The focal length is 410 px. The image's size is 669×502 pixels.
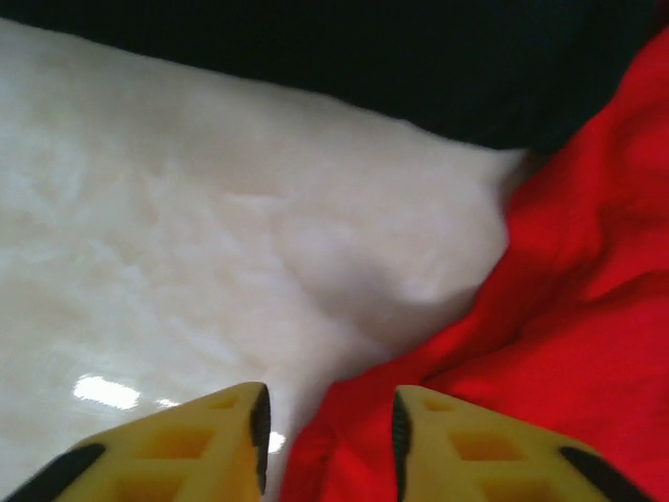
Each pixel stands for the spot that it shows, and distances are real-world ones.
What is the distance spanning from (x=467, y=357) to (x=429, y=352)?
0.052 feet

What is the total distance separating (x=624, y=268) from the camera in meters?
0.154

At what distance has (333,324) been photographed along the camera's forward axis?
6.65 inches

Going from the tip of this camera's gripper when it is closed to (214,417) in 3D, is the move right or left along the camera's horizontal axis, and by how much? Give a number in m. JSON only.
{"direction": "left", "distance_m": 0.021}

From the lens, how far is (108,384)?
15.5 centimetres

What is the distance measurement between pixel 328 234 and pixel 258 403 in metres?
0.086

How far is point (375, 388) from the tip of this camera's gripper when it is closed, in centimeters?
6.9

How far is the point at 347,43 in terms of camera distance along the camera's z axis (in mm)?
118

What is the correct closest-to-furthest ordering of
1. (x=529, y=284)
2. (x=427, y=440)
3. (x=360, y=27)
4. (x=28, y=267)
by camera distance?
(x=427, y=440)
(x=360, y=27)
(x=28, y=267)
(x=529, y=284)

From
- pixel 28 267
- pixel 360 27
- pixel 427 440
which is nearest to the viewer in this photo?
pixel 427 440

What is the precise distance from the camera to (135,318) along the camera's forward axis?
15.3 centimetres

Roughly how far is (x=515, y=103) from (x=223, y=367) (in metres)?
0.144

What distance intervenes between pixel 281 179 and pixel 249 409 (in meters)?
0.094

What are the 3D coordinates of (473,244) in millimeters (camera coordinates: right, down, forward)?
(62, -4, 174)

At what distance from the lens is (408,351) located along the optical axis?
16.7 centimetres

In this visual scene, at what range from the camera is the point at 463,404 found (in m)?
0.080

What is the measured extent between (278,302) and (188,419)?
9.0 centimetres

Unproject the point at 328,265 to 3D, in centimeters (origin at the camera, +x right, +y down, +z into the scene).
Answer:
(0.0, 0.4, 16.3)

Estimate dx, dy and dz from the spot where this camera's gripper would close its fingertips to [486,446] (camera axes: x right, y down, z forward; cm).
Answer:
(2.7, 0.0, -2.1)

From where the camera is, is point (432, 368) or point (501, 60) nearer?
point (501, 60)

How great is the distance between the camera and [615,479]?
5.7 cm

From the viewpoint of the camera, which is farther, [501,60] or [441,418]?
[501,60]

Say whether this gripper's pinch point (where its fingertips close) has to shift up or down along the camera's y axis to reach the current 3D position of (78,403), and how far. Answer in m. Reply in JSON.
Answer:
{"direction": "down", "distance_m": 0.022}

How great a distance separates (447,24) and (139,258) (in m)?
0.127

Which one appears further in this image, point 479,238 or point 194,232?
point 479,238

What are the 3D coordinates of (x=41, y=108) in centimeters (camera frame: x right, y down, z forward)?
(-9.4, -4.8, 13.3)

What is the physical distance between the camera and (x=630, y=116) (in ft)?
0.477
